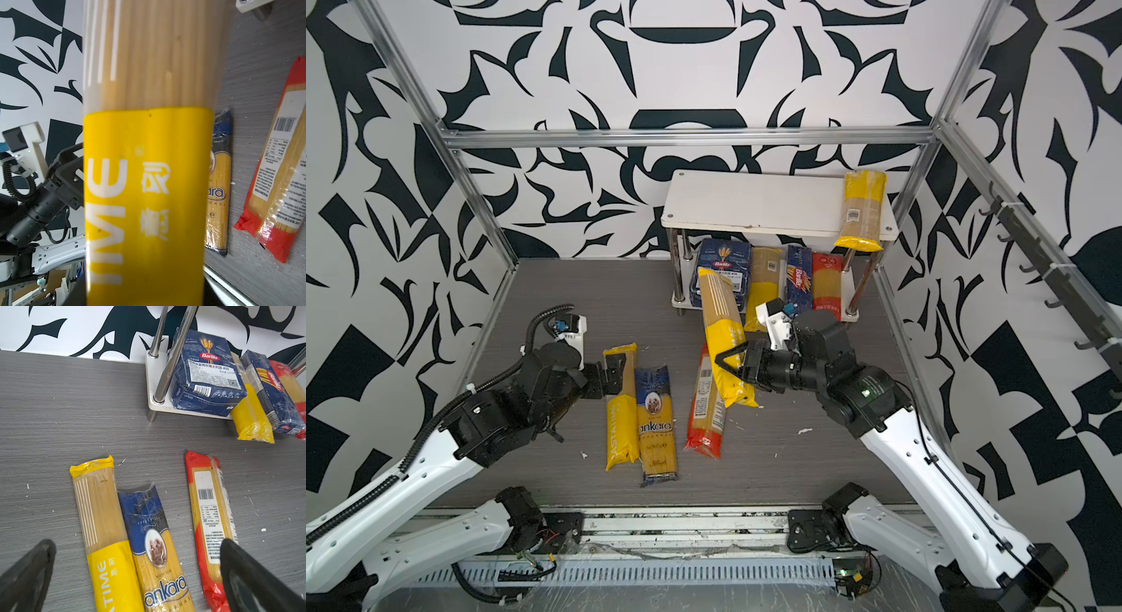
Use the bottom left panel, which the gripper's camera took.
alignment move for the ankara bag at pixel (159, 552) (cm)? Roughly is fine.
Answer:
4cm right, then 18cm down
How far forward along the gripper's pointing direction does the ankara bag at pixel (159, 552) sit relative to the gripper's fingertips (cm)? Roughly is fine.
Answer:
roughly 13cm
